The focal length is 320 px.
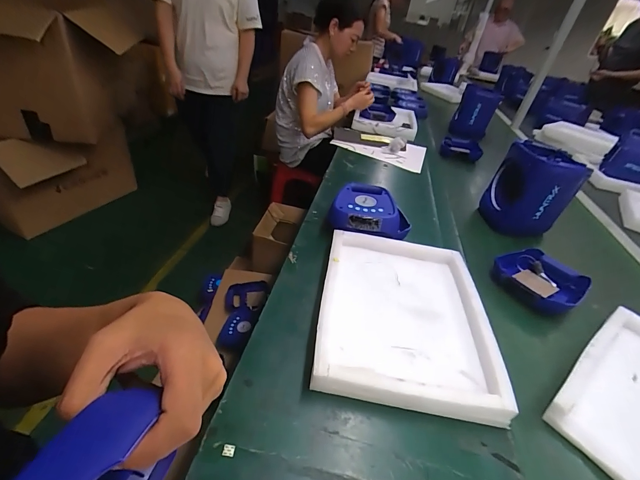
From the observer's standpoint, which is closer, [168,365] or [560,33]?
[168,365]

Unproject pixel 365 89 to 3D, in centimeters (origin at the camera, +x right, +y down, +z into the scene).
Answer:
(21.6, -71.1, 150.2)

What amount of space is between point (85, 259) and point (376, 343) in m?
1.92

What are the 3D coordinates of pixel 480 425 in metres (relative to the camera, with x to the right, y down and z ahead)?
(0.229, 0.265, 0.452)

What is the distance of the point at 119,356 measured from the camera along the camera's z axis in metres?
0.22

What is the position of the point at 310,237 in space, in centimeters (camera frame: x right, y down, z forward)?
(-2.2, -0.6, 73.8)

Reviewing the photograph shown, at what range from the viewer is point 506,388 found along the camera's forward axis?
1.465 feet

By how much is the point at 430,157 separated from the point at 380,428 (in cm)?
118.8

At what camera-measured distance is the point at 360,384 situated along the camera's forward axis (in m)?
0.43

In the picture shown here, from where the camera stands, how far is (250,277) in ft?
4.67

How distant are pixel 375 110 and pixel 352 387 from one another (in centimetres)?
144.3

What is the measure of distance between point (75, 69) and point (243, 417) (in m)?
1.47

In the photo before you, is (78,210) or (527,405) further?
(78,210)

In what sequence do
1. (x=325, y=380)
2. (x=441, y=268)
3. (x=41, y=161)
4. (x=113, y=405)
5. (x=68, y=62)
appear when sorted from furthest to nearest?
(x=41, y=161)
(x=68, y=62)
(x=441, y=268)
(x=325, y=380)
(x=113, y=405)

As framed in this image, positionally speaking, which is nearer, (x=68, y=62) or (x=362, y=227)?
(x=362, y=227)

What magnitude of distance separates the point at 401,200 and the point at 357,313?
0.55 m

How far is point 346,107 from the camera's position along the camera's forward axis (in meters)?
1.44

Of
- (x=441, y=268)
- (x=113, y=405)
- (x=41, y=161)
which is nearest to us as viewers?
(x=113, y=405)

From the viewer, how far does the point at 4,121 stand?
1319 millimetres

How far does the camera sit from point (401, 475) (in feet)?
1.28

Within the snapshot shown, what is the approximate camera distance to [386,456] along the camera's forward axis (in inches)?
15.87

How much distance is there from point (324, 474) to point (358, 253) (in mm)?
408

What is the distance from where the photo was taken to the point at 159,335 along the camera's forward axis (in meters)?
0.23
